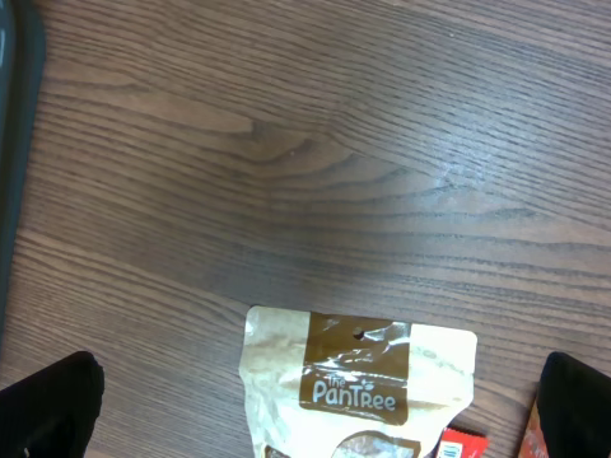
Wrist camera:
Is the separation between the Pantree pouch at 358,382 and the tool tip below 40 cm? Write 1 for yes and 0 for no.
1

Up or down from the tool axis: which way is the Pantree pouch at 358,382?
down

